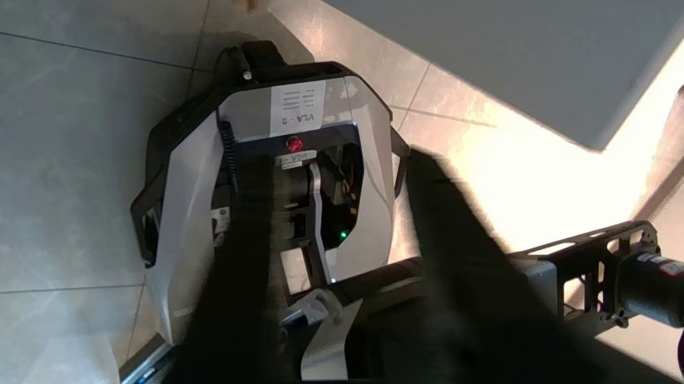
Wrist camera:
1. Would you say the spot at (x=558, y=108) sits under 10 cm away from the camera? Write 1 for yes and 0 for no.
0
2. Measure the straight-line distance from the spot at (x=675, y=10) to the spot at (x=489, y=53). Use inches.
~4.4 in
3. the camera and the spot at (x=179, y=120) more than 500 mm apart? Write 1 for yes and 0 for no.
1
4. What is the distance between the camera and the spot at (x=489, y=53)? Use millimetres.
~337 mm
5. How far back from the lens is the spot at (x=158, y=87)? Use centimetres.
~89.2 cm
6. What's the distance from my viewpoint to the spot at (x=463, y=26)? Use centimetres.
~35.5 cm
